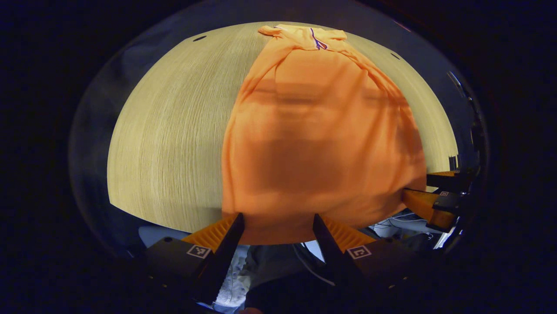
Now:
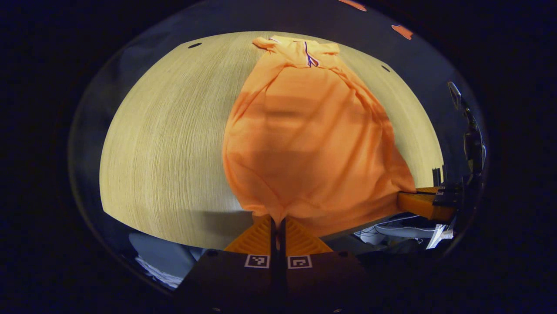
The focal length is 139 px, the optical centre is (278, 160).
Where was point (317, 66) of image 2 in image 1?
[326, 49]
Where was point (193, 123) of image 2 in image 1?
[201, 104]
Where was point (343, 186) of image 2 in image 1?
[361, 166]
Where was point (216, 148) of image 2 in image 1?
[223, 125]
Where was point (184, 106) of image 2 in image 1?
[191, 89]
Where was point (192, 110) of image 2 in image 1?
[200, 93]
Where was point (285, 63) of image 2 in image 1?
[293, 46]
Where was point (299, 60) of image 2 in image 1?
[307, 43]
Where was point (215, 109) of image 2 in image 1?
[223, 89]
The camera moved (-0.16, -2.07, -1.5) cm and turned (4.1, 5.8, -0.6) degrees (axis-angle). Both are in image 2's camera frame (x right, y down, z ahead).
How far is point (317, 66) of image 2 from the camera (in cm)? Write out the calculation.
Same point in image 1: (326, 49)
Lens distortion: too large to triangulate
Depth ≈ 25.0 cm
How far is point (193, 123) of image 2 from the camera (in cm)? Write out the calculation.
Same point in image 1: (201, 104)
Lens distortion: too large to triangulate
Depth ≈ 17.9 cm
